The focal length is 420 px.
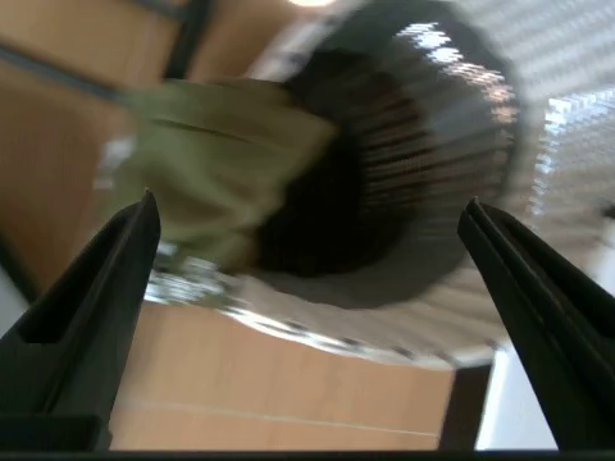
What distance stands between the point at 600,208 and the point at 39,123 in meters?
0.695

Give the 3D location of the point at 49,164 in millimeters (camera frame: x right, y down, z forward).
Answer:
(-378, -97, 584)

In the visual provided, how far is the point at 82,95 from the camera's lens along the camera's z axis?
591 mm

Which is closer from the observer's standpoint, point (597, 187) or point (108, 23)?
point (597, 187)

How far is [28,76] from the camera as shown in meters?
0.562

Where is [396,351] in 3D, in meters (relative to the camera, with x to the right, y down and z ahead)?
(0.068, 0.092, 0.320)

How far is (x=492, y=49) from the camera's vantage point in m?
0.487

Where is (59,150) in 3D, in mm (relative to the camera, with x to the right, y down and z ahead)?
(-365, -118, 588)

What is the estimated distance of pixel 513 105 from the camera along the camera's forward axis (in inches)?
20.52

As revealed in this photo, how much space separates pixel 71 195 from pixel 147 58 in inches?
9.46

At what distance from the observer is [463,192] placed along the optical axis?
56.4cm

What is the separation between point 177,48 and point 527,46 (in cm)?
48.2

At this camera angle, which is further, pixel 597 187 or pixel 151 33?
pixel 151 33

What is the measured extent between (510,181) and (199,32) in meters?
0.503

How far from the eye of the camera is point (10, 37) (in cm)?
55.0

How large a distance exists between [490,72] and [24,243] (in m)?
0.670

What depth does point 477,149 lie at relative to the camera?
0.562 meters

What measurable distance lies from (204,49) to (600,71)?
524 mm

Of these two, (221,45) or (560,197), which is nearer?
(560,197)

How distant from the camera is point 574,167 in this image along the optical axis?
451 mm

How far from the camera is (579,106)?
0.466 m
